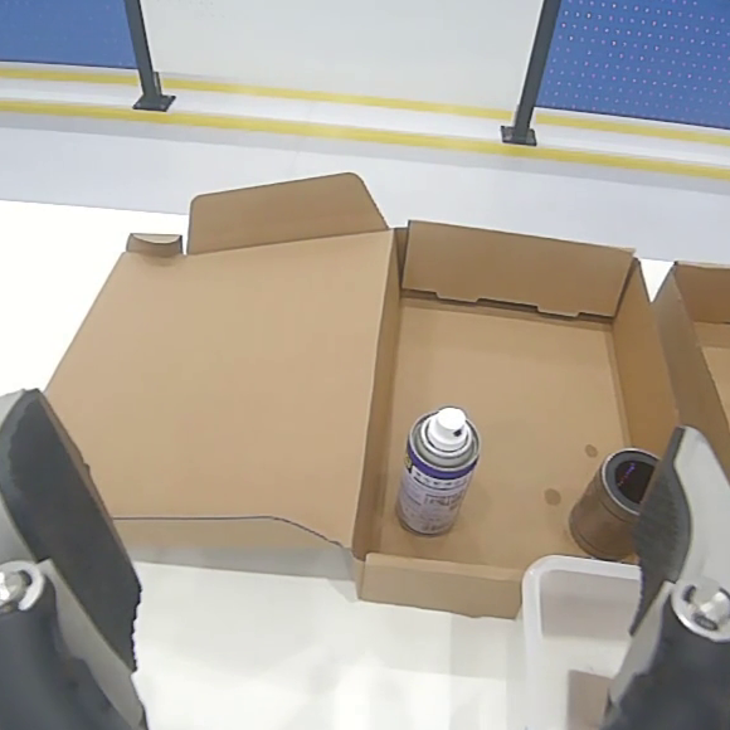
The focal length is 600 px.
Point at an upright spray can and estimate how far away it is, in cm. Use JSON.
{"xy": [438, 472], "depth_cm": 35.7}
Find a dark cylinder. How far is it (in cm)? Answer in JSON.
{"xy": [611, 504], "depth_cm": 38.0}
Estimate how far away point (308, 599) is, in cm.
39.6
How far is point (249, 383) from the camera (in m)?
0.45
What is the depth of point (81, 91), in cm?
239.2
